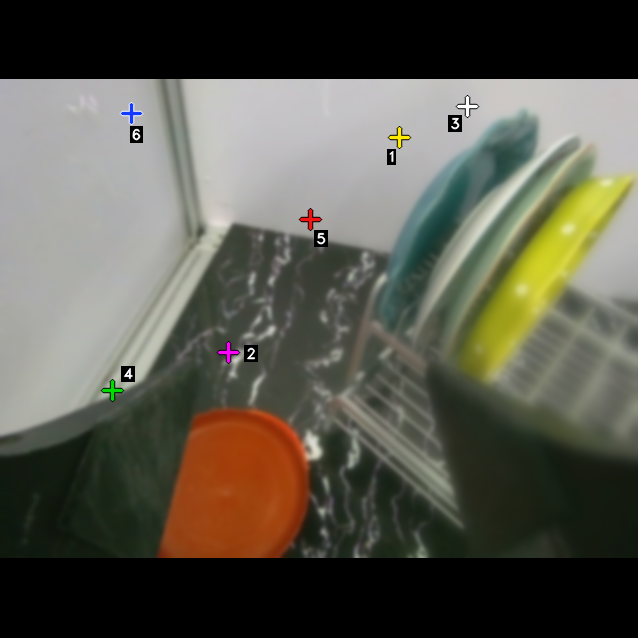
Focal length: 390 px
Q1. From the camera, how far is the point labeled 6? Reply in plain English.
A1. The point labeled 6 sits about 506 mm away.

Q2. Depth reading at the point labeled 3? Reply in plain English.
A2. 532 mm or so.

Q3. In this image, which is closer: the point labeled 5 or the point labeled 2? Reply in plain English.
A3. The point labeled 2 sits closer.

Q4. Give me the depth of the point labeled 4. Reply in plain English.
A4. Around 508 mm.

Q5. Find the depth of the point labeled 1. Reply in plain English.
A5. Roughly 581 mm.

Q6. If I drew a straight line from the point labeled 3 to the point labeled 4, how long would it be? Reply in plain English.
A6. Roughly 615 mm.

